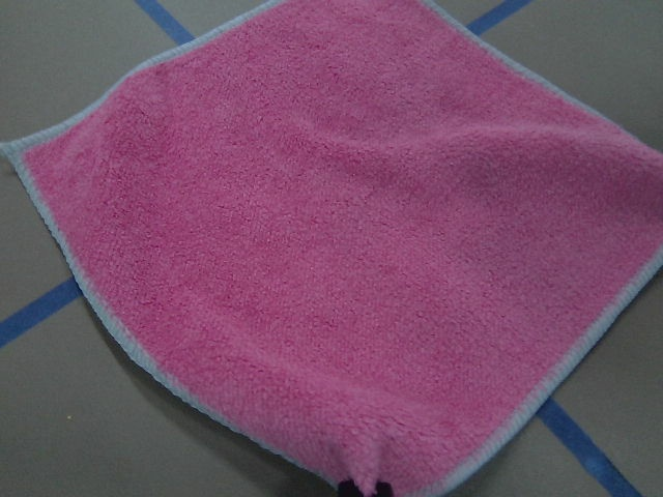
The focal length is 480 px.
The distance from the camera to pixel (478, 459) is 6.8 in.
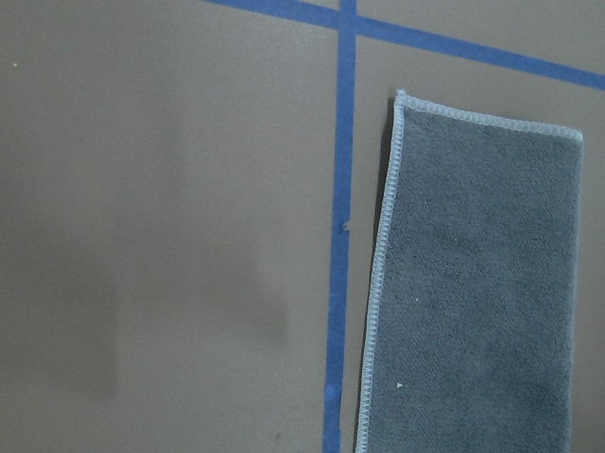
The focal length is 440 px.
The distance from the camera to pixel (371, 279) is 8.9 in.
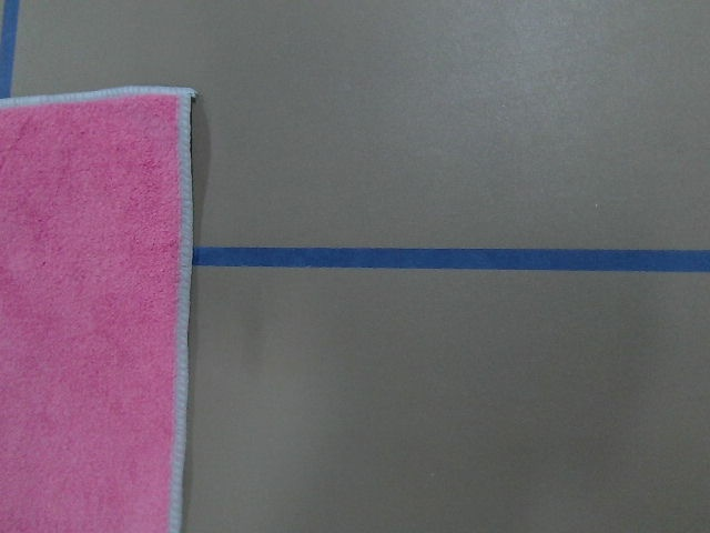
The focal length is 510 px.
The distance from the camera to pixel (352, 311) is 10.0 in.
